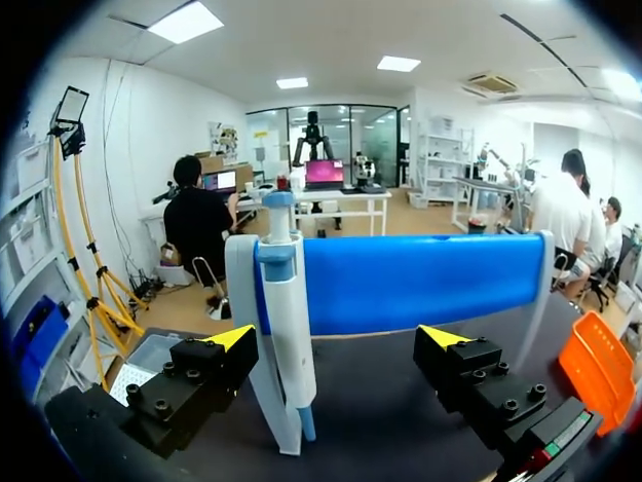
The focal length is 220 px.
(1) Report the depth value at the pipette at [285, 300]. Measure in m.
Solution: About 0.11 m.
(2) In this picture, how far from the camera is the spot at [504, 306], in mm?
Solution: About 138 mm.
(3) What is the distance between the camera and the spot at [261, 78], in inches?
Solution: About 124 in.
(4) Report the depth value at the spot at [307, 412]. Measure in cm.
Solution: About 14 cm.
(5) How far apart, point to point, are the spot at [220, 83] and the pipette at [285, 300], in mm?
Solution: About 4445 mm.
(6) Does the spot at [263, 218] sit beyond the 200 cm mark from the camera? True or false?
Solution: True.
